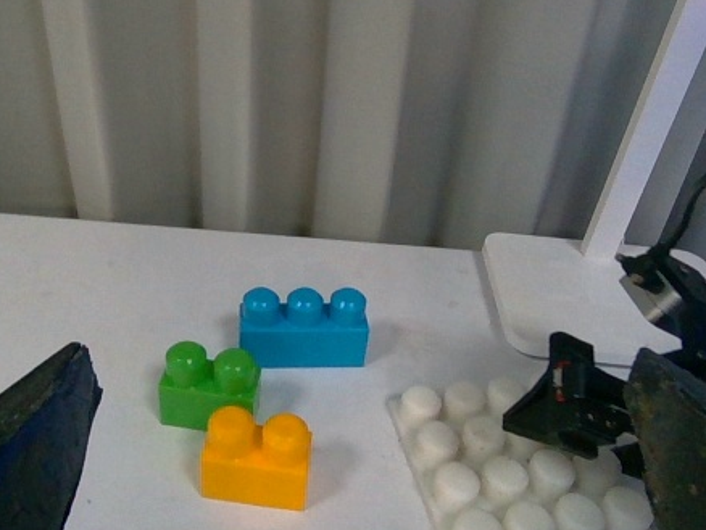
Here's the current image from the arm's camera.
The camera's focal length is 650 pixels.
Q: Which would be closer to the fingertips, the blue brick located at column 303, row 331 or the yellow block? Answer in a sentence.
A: Of the blue brick located at column 303, row 331 and the yellow block, the one with less distance to the fingertips is the yellow block.
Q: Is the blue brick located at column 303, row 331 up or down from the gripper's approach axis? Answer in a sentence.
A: In the end effector's frame, pointing straight at the blue brick located at column 303, row 331 requires the gripper to move down.
